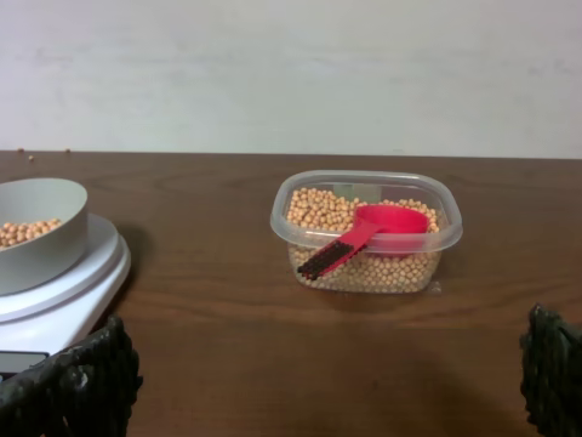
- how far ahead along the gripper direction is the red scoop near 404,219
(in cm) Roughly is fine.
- 24cm
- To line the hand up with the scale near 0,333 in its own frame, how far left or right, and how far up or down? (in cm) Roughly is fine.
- left: 23cm; down: 12cm
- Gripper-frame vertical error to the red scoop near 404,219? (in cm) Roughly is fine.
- down: 7cm
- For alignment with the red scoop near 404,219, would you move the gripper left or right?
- right
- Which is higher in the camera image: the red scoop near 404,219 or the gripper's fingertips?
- the red scoop near 404,219
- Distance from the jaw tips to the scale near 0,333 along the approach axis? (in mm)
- 147mm
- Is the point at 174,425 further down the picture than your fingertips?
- yes
